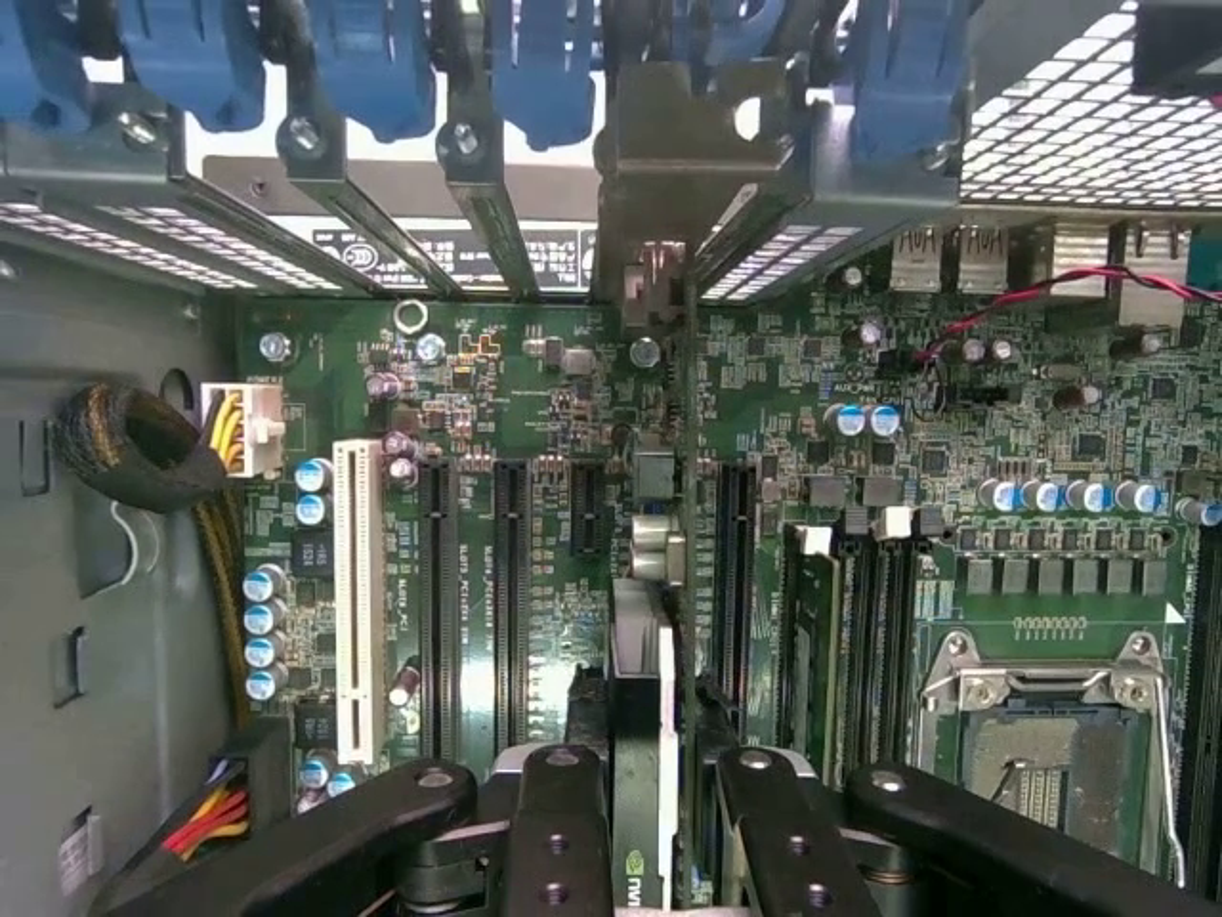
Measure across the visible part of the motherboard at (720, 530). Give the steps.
Real size ≈ 26.6 cm
Opposite edges: (283, 475), (1196, 590)
Size in pixels = √((1196 - 283)² + (590 - 475)²) = 920 px
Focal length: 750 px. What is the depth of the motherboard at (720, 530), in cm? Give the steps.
Distance from the camera = focal length × real size / size in pixels = 750 × 26.6 / 920 = 21.7 cm
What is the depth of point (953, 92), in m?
0.086
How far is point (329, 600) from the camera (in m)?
0.209
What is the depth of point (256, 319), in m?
0.202
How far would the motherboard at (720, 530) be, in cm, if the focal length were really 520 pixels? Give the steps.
Distance from the camera = focal length × real size / size in pixels = 520 × 26.6 / 920 = 15.0 cm
